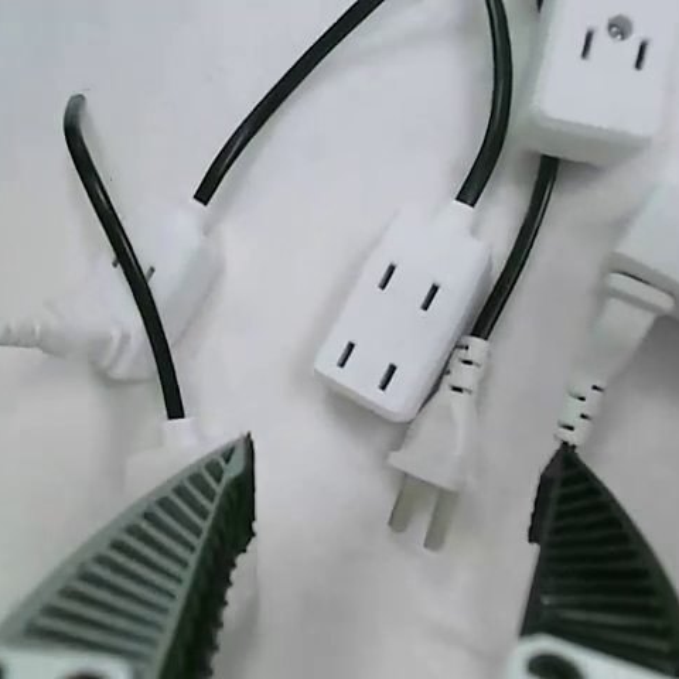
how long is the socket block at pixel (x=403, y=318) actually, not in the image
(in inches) 2.1 inches
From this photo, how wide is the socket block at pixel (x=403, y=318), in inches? 1.1 inches
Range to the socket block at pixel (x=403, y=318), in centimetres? 15.3 centimetres
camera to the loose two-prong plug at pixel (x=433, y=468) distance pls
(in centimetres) 15.2 centimetres
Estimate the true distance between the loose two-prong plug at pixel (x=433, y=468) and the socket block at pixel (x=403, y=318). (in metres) 0.036 metres
